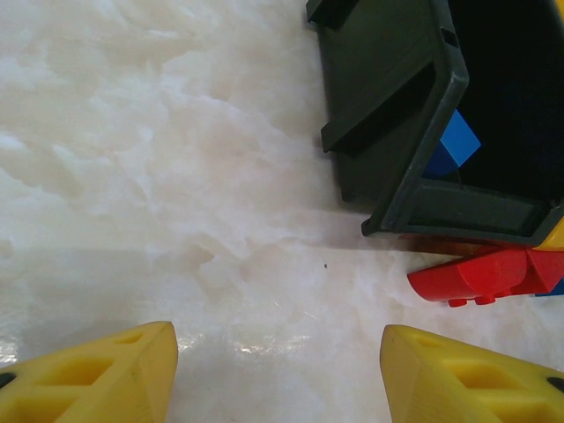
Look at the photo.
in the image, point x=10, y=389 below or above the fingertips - Below.
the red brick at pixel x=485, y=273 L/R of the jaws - Right.
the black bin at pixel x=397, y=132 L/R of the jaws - Right.
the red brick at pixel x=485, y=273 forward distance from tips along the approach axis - 7.5 cm.
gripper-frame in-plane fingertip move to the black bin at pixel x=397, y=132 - 4.8 cm right; 4.0 cm up.
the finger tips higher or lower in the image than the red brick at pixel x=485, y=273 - Lower.
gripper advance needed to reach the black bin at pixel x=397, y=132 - 7.4 cm.
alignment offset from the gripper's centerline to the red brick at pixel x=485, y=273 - 10.5 cm right; 3.1 cm down.
